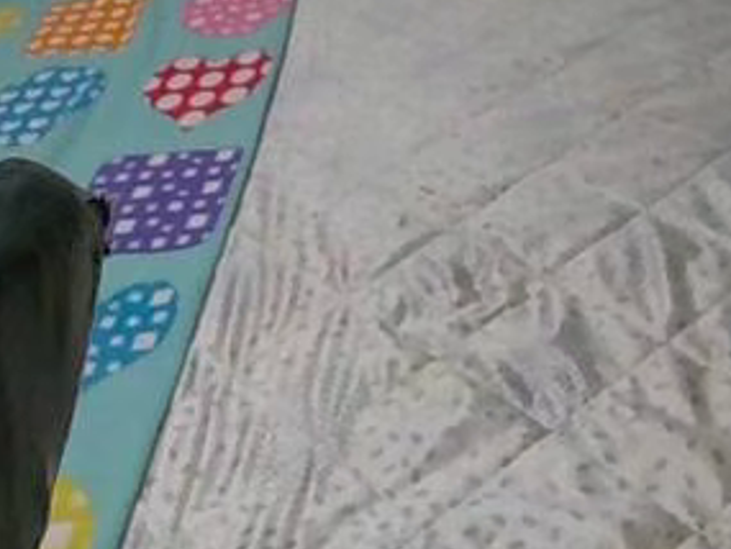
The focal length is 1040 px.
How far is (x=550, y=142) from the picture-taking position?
0.784 metres

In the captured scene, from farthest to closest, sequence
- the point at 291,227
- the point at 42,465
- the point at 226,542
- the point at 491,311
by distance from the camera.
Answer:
the point at 291,227, the point at 491,311, the point at 226,542, the point at 42,465

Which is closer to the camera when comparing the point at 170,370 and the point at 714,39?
the point at 170,370

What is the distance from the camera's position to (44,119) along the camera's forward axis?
36.95 inches

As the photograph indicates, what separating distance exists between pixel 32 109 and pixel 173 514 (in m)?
0.502

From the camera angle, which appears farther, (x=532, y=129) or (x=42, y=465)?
(x=532, y=129)

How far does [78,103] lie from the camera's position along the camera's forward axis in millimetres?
949

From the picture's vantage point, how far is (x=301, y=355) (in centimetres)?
66.4

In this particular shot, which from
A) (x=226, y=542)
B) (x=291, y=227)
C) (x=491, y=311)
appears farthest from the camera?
(x=291, y=227)

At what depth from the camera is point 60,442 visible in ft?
0.309

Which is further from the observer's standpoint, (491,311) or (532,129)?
(532,129)

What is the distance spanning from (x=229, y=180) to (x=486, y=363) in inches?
11.43

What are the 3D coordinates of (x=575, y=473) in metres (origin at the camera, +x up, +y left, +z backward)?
(-0.102, -0.109, -0.559)

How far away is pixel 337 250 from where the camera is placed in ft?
2.417

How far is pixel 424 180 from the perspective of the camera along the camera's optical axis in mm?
778

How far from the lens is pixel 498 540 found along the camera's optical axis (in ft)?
1.770

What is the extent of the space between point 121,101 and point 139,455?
41.9 centimetres

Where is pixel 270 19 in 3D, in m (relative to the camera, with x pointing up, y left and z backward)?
(0.249, 0.093, -1.009)

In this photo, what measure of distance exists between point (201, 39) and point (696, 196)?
0.512m

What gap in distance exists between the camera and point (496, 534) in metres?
0.542

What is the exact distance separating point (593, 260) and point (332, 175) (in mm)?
225

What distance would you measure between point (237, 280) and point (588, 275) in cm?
23.8

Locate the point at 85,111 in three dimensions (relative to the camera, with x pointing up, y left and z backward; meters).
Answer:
(0.147, 0.252, -0.935)
